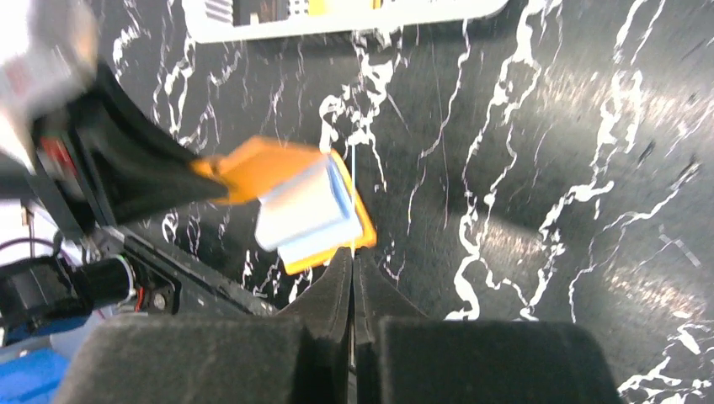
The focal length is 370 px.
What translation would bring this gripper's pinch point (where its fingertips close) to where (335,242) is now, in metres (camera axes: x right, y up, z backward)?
(-0.017, -0.012, -0.159)

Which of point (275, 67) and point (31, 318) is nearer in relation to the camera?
point (275, 67)

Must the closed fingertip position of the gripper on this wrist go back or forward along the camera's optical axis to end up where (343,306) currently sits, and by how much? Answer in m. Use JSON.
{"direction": "back", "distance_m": 0.065}

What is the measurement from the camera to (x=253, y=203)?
0.37m

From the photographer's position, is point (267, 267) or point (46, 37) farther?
point (267, 267)

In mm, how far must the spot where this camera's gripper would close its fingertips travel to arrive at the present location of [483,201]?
142

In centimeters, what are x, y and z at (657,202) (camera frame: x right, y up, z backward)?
(17.3, 0.2, -20.8)

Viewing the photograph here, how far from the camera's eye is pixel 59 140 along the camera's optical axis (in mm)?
164

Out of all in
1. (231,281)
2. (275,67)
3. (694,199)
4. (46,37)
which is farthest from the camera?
(231,281)

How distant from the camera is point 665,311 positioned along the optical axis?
21.4 centimetres

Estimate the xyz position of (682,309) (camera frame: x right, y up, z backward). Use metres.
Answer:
(0.188, -0.060, -0.210)

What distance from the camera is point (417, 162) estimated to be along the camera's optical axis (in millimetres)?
276

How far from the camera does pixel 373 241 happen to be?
30.4 cm

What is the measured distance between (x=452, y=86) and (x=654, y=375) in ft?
0.73

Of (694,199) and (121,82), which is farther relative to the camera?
(121,82)

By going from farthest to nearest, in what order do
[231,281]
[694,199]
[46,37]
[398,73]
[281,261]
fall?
[231,281]
[281,261]
[398,73]
[694,199]
[46,37]

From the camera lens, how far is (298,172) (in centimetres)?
29.4

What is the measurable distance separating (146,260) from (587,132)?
509mm

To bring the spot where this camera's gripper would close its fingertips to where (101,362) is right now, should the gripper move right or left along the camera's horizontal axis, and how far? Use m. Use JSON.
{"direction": "left", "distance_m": 0.020}

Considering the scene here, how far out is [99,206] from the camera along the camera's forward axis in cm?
21.8

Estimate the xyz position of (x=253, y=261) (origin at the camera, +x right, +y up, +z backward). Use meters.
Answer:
(-0.109, -0.058, -0.380)

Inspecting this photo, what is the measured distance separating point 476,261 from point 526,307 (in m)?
0.04

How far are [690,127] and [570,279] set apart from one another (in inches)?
4.23

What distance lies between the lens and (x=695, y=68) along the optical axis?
19.2 cm

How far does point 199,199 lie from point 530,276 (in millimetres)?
242

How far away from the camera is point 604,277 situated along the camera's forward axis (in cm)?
22.7

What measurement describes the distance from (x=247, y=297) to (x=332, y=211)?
172 mm
